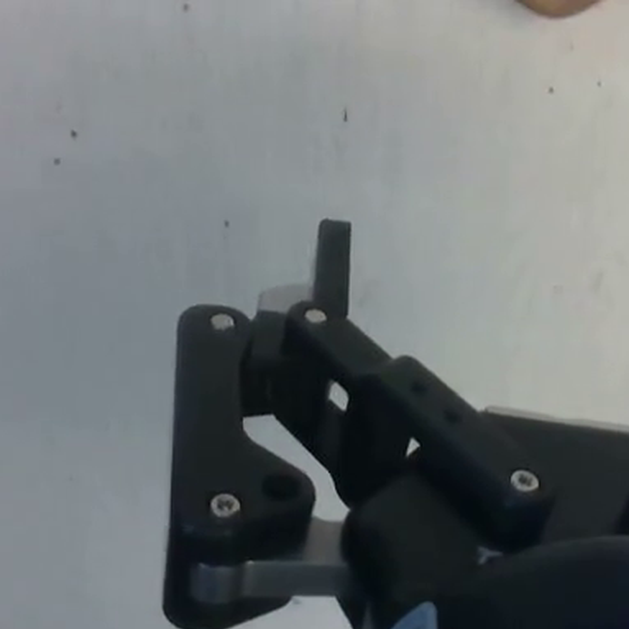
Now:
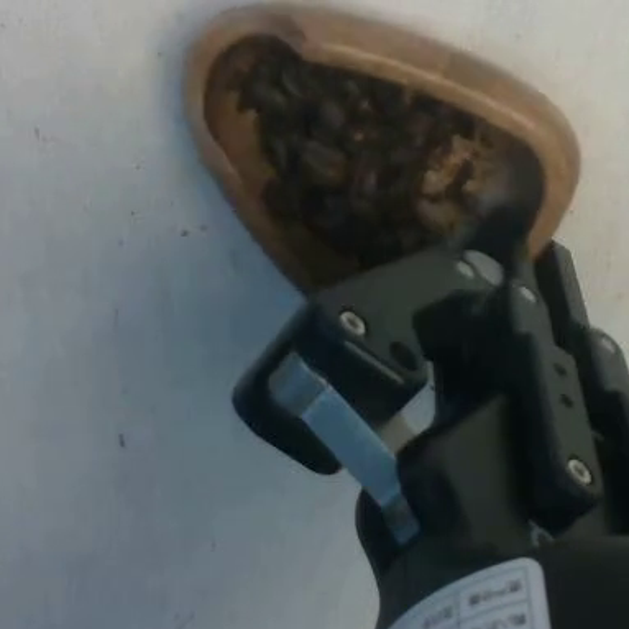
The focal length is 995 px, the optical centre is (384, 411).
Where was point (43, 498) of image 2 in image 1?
[277, 166]
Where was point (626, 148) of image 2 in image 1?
out of view
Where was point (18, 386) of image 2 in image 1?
[275, 61]
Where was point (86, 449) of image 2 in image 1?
[317, 123]
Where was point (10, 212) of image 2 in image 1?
out of view
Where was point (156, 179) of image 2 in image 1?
out of view
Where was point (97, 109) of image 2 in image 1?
out of view
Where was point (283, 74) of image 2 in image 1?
out of view
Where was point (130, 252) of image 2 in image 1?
out of view
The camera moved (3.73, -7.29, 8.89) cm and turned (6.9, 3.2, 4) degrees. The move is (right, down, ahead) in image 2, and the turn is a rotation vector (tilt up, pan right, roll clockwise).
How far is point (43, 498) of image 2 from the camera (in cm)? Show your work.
In image 1: (277, 166)
Lens distortion: small
With the camera's turn undone = (277, 166) rotated by (-6.9, -3.2, -4) degrees = (211, 298)
Parallax in y = 298 - 498 = -200 px
Pixels from centre = 298 - 411 = -113 px
Depth = (focal length × move down - pixels from centre × move ahead) / parallax = (995 × (-7.29) - (-113) × 8.89) / (-200) = (-7253.55 - (-1004.57)) / (-200) = -6248.98 / (-200) = 31.2 cm
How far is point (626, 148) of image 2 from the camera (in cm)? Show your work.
In image 1: out of view, so can't triangulate
Depth by eye ≈ 25.9 cm
